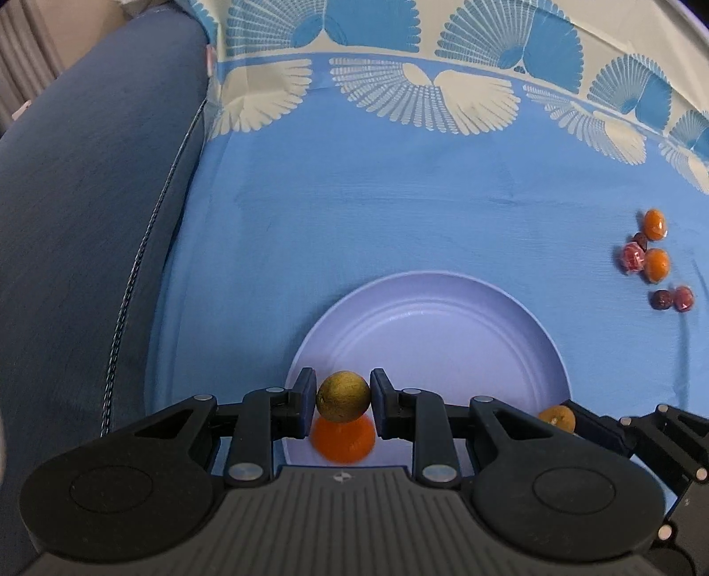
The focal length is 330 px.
How far away does the pale lilac plate at (x=442, y=328) sit from the point where this was shot? In cm, please.
23.0cm.
Which sits closer to the camera, the orange fruit at (x=344, y=439) or the brownish-gold round fruit at (x=344, y=397), in this frame?
The brownish-gold round fruit.
what depth is the spot at pixel (x=216, y=105) at
In cm, please.
35.7cm.
For the spot at pixel (x=392, y=396) and the spot at pixel (x=553, y=327), which is farther from the camera?
The spot at pixel (x=553, y=327).
Does the spot at pixel (x=437, y=238) sit beyond the 60cm mark from the camera? Return a boolean.
False
Out of the spot at pixel (x=417, y=151) and the spot at pixel (x=80, y=266), which is closer in?
The spot at pixel (x=80, y=266).
So is the spot at pixel (x=446, y=462) further from the camera than 10cm, would you say? Return a boolean.
False
how far away is the orange fruit at (x=344, y=439) from the spot at pixel (x=417, y=151)
In cm, please.
29.3cm.
